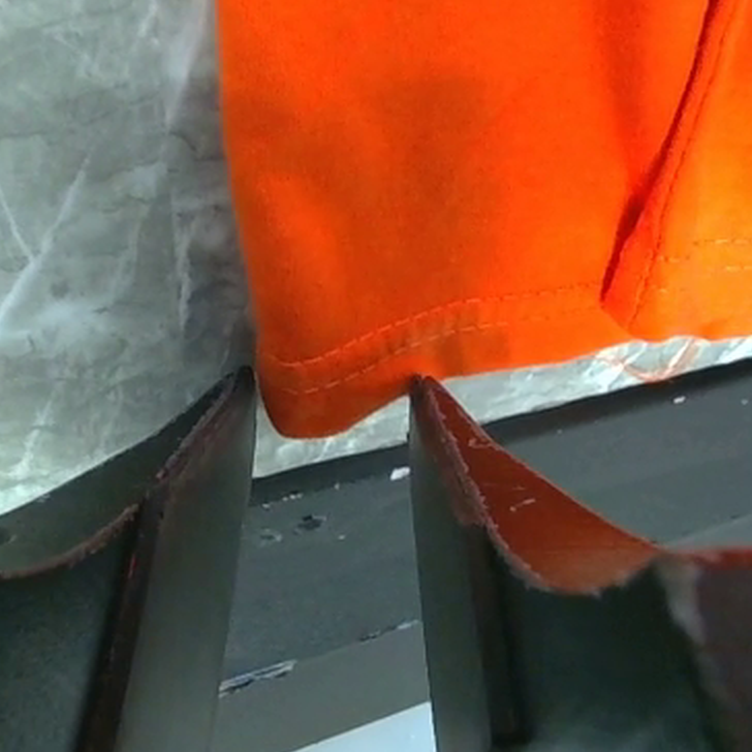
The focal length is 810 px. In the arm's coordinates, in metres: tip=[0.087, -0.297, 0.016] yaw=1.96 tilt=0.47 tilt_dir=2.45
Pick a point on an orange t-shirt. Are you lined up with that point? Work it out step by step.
Orange t-shirt: pixel (573, 56)
Where the gripper would land: (328, 390)
Offset right in the image ≈ 0.045 m
Offset up in the image ≈ 0.056 m
Image right, in the arm's axes = (cos(yaw), sin(yaw)) = (cos(1.96), sin(1.96)) = (-0.379, 0.925)
Image up, in the arm's axes = (-sin(yaw), cos(yaw)) = (-0.925, -0.379)
Move = offset right × image right + offset up × image up = 0.045 × (-0.379, 0.925) + 0.056 × (-0.925, -0.379) = (-0.069, 0.020) m
Goal = tip + move = (0.087, -0.297) + (-0.069, 0.020) = (0.018, -0.277) m
Distance to move = √((-0.069)² + 0.020²) = 0.072 m
Lined up (within 0.02 m)? 0.072 ≥ 0.02, so no
